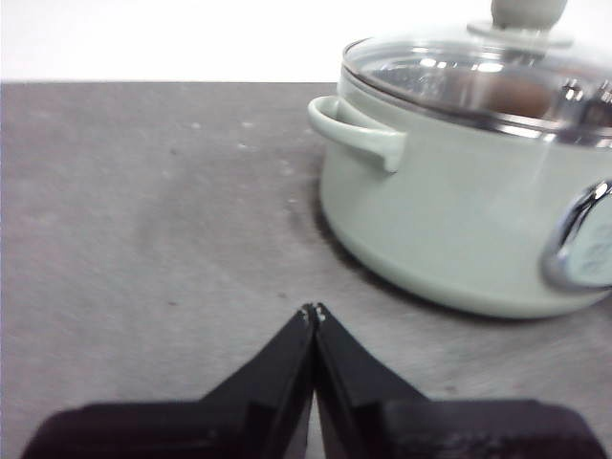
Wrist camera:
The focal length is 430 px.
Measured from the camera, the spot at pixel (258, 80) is 75.9 centimetres away.
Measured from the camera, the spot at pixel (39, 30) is 62.0 centimetres away.
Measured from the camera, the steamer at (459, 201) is 24.5 centimetres away.
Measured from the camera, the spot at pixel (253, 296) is 30.9 centimetres away.
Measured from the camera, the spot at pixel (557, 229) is 23.3 centimetres away.
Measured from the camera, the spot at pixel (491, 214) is 24.0 centimetres away.
